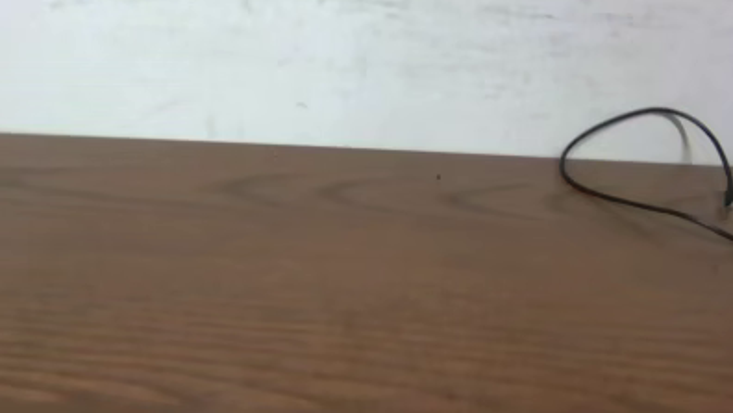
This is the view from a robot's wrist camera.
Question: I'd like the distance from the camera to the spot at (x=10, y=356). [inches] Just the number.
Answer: 12.5

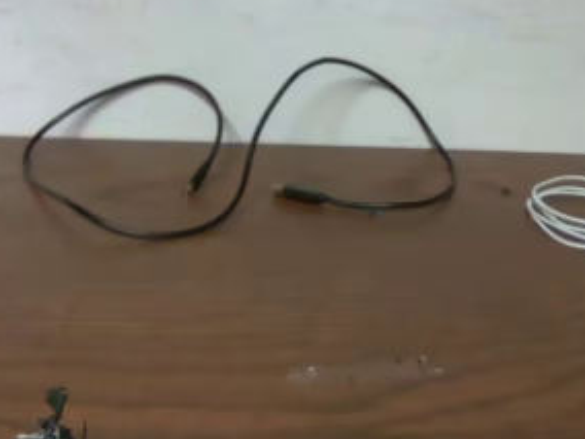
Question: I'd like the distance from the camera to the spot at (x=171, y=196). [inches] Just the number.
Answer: 21.0

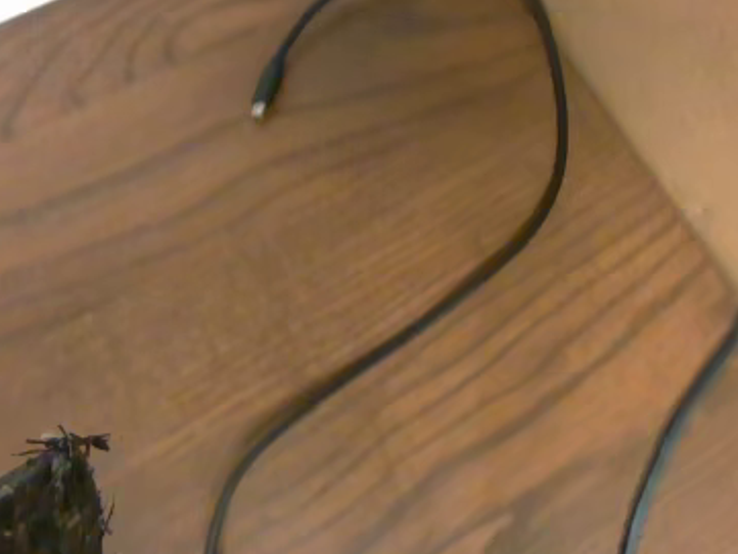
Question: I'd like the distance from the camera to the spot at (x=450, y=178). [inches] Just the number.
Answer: 13.3

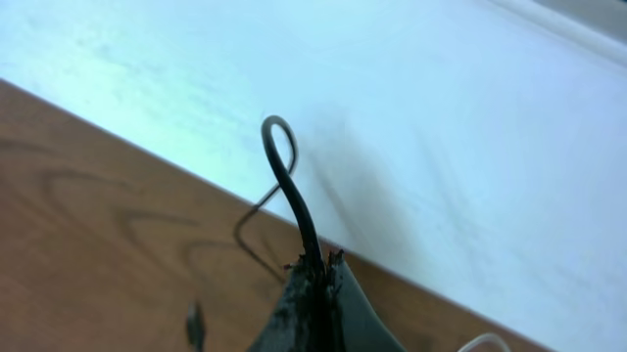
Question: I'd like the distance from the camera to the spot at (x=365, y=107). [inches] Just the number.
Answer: 12.1

